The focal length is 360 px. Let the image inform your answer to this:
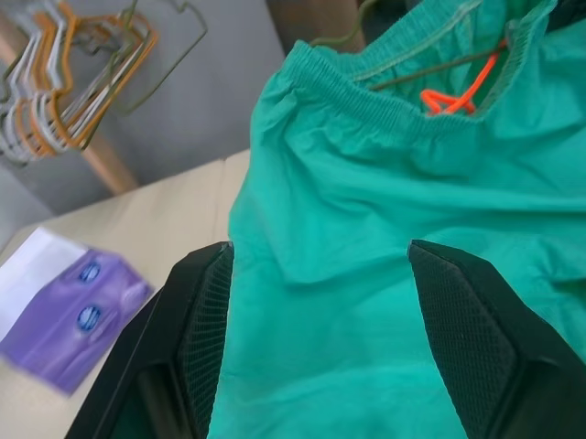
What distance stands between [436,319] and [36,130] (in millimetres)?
450

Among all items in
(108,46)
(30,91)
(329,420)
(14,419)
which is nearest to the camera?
(329,420)

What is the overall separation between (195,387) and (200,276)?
2.2 centimetres

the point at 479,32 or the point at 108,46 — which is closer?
the point at 479,32

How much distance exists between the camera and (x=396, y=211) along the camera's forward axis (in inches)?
9.87

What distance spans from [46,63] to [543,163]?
1.692 feet

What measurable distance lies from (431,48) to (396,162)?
0.085 meters

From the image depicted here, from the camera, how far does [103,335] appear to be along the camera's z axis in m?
0.323

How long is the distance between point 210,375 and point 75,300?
0.297 meters

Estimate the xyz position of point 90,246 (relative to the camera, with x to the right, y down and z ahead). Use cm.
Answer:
(-27.9, 3.5, 48.6)

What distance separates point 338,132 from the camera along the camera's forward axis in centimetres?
23.0

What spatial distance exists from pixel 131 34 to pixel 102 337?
0.452 metres

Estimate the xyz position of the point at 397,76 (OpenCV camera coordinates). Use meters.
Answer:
(0.071, -0.100, 0.247)

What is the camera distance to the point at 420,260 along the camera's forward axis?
3.84 inches

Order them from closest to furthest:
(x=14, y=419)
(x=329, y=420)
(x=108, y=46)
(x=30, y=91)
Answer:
(x=329, y=420)
(x=14, y=419)
(x=30, y=91)
(x=108, y=46)

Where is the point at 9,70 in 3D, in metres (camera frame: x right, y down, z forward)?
(-0.338, -0.178, 0.419)

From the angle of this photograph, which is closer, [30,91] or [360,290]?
[360,290]

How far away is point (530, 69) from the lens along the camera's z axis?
223 mm

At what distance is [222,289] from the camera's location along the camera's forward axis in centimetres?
8.8

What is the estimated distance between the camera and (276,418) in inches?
8.71

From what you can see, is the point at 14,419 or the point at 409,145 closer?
the point at 409,145

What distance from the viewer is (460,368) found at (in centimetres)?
7.5

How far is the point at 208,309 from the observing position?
0.248 ft
